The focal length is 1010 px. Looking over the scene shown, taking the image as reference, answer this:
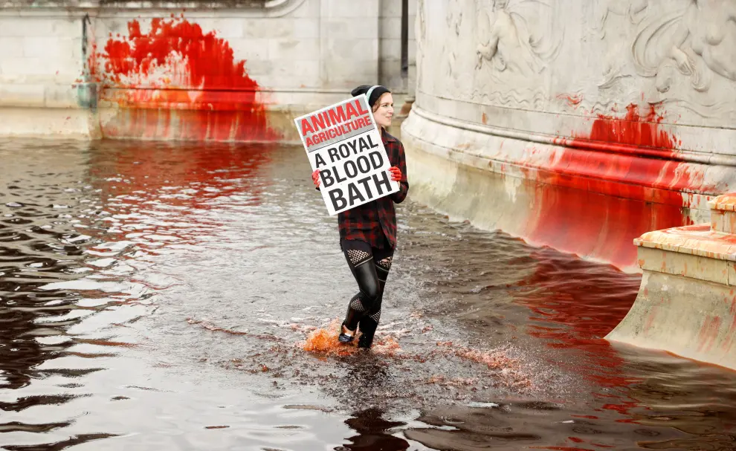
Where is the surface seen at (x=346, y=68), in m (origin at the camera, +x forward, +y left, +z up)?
(20.28, 0.42, 3.14)

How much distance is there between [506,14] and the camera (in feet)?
35.4

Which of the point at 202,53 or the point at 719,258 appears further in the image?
the point at 202,53

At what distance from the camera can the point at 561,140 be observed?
32.8 ft

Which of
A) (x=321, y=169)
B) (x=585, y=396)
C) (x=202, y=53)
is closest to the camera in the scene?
(x=585, y=396)

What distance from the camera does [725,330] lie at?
629 centimetres

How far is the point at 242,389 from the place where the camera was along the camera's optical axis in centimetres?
593

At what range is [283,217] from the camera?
1210 cm

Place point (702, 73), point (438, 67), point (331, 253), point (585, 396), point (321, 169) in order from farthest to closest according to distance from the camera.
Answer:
1. point (438, 67)
2. point (331, 253)
3. point (702, 73)
4. point (321, 169)
5. point (585, 396)

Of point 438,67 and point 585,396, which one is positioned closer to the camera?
point 585,396

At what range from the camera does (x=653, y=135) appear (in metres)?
9.01

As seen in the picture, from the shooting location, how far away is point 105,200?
42.7 feet

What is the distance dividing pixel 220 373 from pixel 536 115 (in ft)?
17.5

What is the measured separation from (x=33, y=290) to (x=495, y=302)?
381 cm

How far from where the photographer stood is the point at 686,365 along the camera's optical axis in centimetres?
631

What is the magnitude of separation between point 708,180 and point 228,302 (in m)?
4.07

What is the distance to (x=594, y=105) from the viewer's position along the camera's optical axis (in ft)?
31.4

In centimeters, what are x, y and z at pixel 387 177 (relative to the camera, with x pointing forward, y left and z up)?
(664, -13, 31)

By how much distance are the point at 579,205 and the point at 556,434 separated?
4.85m

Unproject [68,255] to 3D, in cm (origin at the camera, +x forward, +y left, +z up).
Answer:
(981, 290, -29)

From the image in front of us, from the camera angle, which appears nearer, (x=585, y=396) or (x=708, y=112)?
(x=585, y=396)

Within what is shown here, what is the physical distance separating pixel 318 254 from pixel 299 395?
4.29m

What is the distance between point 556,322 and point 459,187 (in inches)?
189
